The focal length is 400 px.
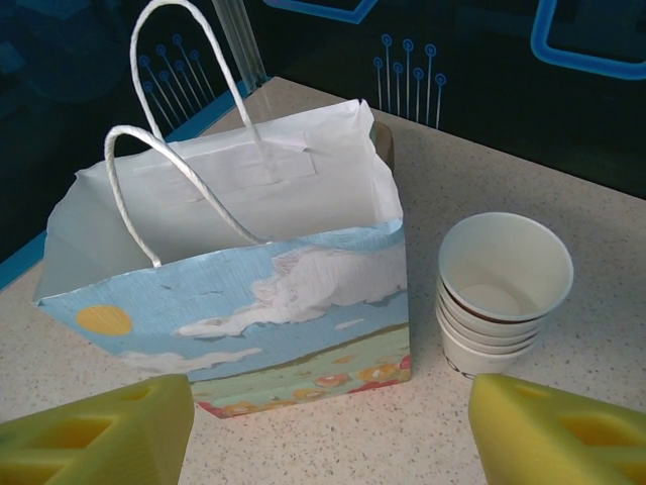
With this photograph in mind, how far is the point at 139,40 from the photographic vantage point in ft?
2.158

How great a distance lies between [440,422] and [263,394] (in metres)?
0.174

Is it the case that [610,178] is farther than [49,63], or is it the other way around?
[49,63]

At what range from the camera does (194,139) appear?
11.09 inches

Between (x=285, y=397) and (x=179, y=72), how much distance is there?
0.631 metres

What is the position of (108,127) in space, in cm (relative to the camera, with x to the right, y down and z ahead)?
(-37.6, -20.7, 68.2)

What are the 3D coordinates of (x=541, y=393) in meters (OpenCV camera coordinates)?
(0.043, 0.029, 0.077)

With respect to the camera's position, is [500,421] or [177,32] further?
[177,32]

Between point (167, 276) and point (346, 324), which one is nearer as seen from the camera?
point (167, 276)

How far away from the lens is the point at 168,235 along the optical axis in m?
0.341

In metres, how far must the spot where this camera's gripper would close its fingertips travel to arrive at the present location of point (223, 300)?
0.154

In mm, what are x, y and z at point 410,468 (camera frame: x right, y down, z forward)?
(80, 207, 367)

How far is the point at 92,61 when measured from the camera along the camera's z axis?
61.8cm

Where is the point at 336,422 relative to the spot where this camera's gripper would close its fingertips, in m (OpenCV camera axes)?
(0.011, 0.145, 0.308)

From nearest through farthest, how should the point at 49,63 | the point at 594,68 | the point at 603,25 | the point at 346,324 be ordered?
the point at 346,324 → the point at 603,25 → the point at 594,68 → the point at 49,63

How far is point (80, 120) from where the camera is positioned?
644 mm

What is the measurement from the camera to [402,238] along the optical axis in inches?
8.31

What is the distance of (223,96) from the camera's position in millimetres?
831

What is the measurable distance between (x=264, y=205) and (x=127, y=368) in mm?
303

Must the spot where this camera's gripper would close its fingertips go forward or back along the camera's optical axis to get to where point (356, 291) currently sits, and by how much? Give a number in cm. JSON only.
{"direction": "forward", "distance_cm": 14.9}

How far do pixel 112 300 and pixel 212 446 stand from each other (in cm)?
25.8

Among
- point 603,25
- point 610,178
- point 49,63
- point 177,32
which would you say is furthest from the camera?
point 177,32

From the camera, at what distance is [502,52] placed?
0.481 meters

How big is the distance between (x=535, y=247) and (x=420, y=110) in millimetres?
400

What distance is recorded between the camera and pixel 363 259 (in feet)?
0.711

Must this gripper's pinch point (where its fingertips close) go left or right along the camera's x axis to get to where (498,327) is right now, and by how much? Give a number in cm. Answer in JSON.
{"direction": "right", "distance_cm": 11.6}

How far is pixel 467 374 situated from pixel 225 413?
248 mm
